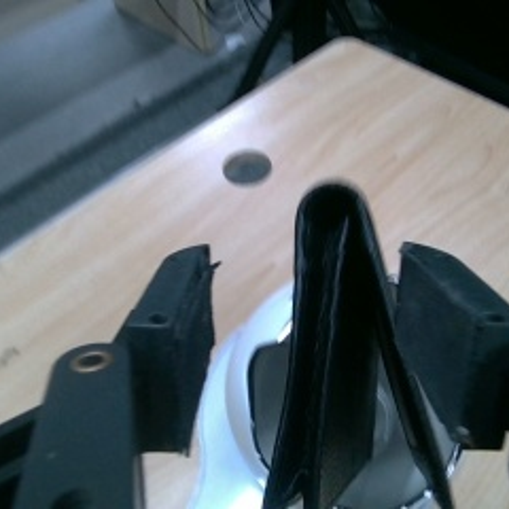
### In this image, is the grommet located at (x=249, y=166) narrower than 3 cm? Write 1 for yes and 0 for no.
0

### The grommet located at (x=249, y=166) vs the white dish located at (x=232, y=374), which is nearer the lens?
For the grommet located at (x=249, y=166) versus the white dish located at (x=232, y=374), closer to the camera is the white dish.

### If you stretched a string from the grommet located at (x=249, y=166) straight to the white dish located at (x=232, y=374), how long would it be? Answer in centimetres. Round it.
A string stretched from the grommet located at (x=249, y=166) to the white dish located at (x=232, y=374) would measure 26 cm.

